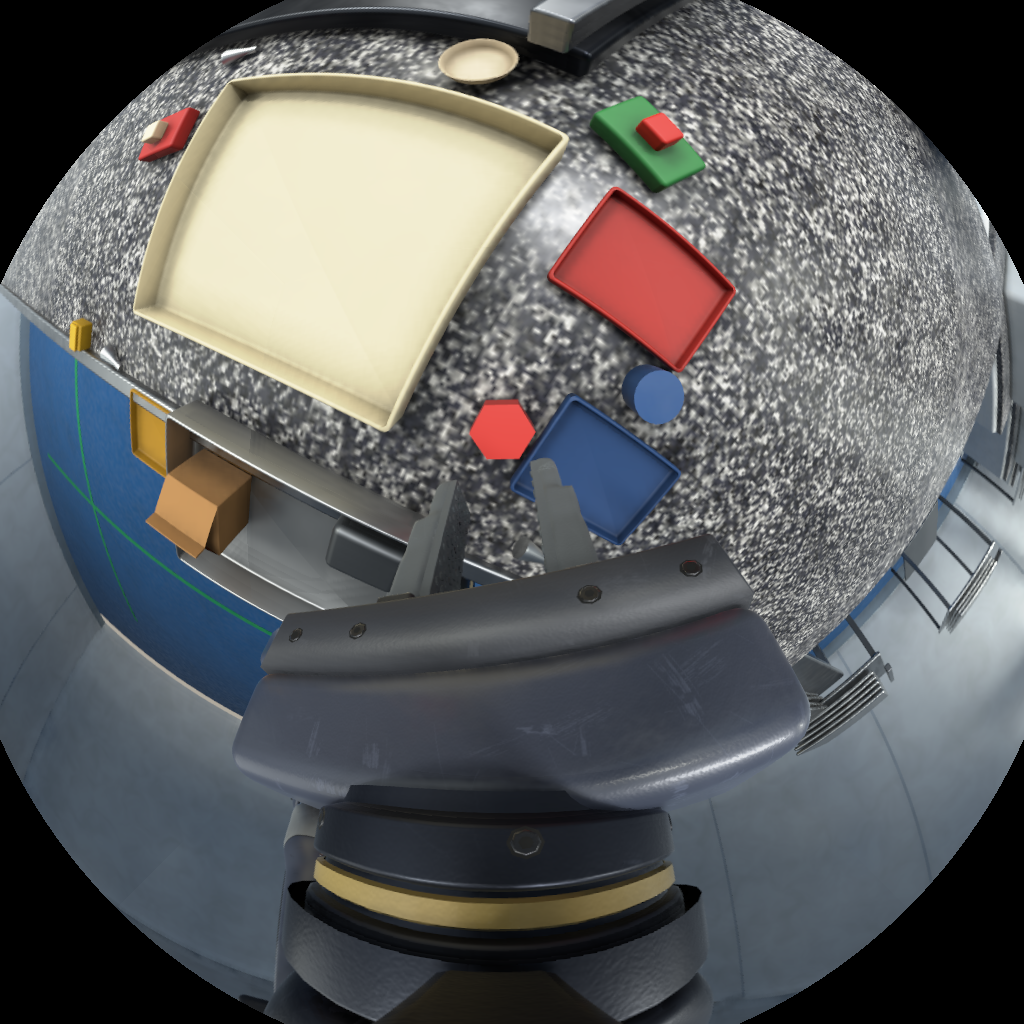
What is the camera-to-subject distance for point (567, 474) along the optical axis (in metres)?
0.27

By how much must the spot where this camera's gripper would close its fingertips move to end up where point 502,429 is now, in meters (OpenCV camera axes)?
(-0.001, -0.048, 0.082)

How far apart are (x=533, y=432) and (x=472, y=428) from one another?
0.145ft

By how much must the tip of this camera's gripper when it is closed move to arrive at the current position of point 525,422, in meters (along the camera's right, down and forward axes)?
(0.016, -0.053, 0.080)

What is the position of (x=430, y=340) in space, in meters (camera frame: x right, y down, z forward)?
(-0.050, -0.106, 0.186)

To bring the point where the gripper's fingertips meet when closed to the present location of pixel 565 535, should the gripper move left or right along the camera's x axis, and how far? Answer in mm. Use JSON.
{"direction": "right", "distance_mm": 22}

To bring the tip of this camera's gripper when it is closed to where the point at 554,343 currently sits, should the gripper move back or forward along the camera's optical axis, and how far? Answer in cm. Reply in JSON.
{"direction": "forward", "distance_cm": 6.3}

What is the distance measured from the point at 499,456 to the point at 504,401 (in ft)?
0.14

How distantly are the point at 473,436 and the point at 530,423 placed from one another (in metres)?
0.04

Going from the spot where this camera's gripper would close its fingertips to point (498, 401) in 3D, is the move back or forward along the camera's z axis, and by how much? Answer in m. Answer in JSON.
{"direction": "forward", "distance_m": 0.081}

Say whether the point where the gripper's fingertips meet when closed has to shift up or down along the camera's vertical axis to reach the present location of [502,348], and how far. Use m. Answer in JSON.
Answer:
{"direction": "up", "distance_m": 0.105}

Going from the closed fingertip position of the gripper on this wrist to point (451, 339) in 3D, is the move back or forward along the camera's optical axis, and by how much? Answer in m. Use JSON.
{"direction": "forward", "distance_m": 0.060}

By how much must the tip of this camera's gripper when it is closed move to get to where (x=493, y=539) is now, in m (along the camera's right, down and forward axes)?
(-0.011, 0.036, 0.154)

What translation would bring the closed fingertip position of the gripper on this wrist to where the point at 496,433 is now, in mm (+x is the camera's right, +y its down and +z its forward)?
(-5, -46, 84)

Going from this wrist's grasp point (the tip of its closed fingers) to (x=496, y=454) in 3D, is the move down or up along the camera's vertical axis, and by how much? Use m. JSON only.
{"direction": "up", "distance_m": 0.032}

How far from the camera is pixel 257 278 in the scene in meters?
0.17

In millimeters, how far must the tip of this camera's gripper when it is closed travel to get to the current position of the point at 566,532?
64

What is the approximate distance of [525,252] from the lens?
0.599 ft

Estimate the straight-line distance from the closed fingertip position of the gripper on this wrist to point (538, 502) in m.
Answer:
0.04

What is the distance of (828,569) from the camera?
36.5cm
